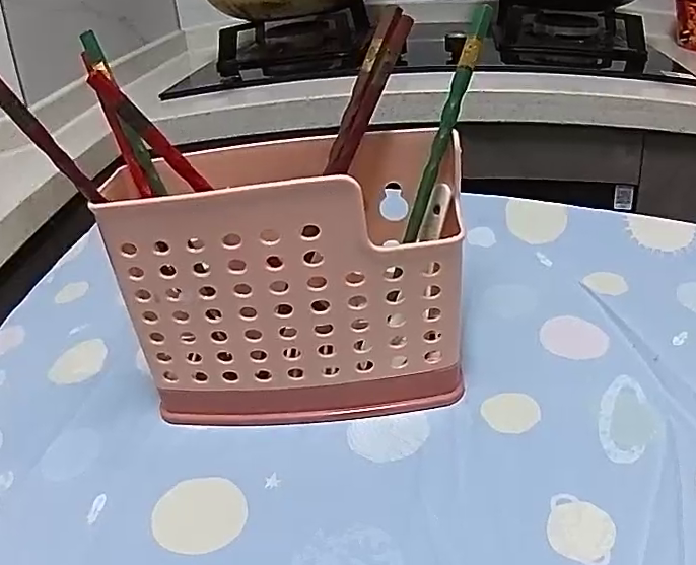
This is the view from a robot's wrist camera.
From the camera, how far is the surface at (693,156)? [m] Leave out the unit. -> 0.712
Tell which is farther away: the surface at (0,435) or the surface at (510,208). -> surface at (510,208)
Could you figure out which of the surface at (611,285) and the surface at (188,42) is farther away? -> surface at (188,42)
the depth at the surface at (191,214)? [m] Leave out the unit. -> 0.293
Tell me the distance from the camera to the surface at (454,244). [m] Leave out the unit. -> 0.307
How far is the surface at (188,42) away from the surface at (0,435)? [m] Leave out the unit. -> 1.132
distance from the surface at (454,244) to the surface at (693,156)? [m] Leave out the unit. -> 0.578
